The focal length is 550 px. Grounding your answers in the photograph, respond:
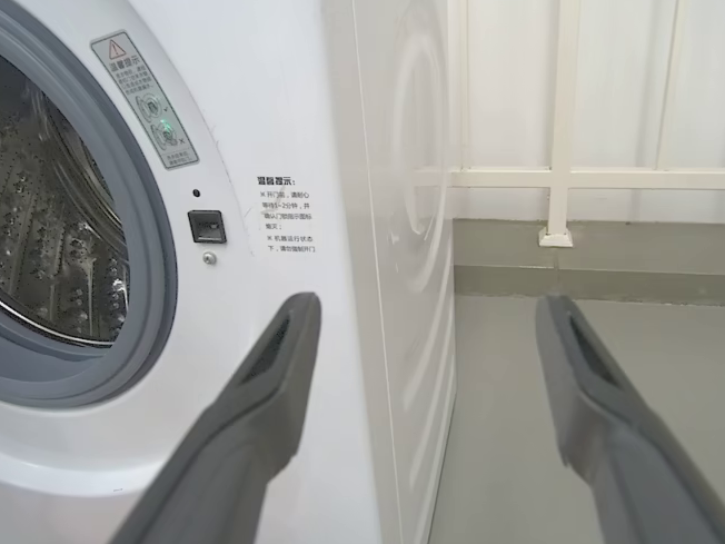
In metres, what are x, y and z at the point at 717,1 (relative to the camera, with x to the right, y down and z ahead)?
(0.691, -0.529, 0.994)

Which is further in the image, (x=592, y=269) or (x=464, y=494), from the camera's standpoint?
(x=592, y=269)

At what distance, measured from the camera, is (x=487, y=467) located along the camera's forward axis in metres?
0.725

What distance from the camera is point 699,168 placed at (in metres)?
1.091

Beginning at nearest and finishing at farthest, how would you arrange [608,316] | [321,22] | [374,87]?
[321,22] < [374,87] < [608,316]

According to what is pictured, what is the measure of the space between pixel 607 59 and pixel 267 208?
1.049 m

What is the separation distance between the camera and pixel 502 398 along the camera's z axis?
2.785 ft

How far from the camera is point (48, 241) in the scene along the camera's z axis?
2.318 ft

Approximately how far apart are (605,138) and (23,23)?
43.75 inches

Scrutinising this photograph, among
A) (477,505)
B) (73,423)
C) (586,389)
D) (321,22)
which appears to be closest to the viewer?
(586,389)

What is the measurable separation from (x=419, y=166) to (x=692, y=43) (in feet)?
2.963

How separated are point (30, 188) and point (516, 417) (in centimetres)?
72.7

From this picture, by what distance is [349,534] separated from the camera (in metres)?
0.406

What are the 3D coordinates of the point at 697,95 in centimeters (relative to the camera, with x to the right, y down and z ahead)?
(68.9, -36.6, 106.3)

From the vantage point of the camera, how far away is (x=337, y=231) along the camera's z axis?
0.300 m

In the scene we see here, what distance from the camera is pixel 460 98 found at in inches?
45.63

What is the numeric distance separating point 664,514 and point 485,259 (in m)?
1.111

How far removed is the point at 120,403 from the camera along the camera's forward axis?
434mm

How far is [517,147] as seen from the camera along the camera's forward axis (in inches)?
47.06

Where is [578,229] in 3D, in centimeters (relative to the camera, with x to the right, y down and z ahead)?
(50.9, -10.0, 125.7)

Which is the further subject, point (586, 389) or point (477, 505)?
point (477, 505)

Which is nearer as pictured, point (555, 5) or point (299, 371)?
point (299, 371)

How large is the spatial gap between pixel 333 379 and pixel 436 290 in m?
0.277
